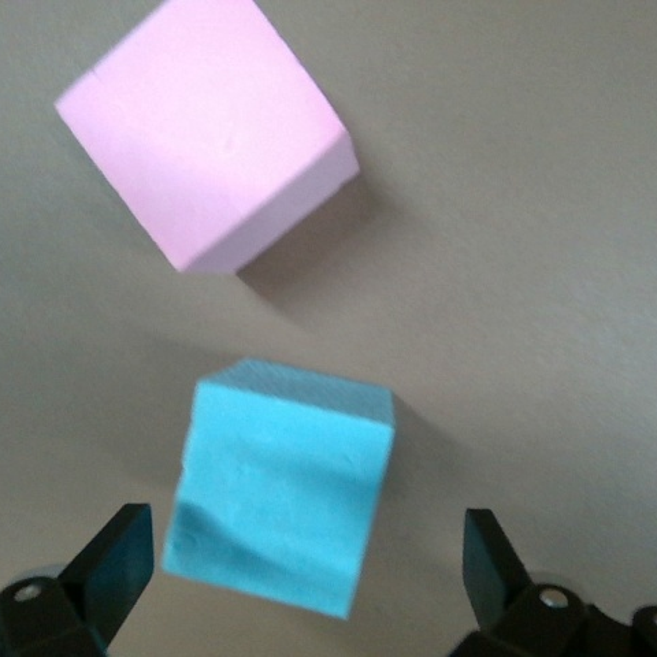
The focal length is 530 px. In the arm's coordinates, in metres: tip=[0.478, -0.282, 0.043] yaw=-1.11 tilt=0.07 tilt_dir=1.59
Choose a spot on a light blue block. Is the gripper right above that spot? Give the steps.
Light blue block: pixel (279, 482)
Going straight down, the gripper lands at: (309, 534)
Error right in the picture ≈ -0.008 m
Error up in the picture ≈ 0.018 m
Picture right, in the arm's axes = (cos(yaw), sin(yaw)) = (cos(-1.11), sin(-1.11)) = (0.445, -0.896)
Picture up, in the arm's axes = (-sin(yaw), cos(yaw)) = (0.896, 0.445)
Move = error right · picture right + error up · picture up = -0.008 · (0.445, -0.896) + 0.018 · (0.896, 0.445) = (0.013, 0.015) m
Target = tip + move = (0.478, -0.282) + (0.013, 0.015) = (0.491, -0.267) m
Length of the move = √(0.013² + 0.015²) = 0.01985 m
Lined up (within 0.02 m)? 0.01985 < 0.02, so yes
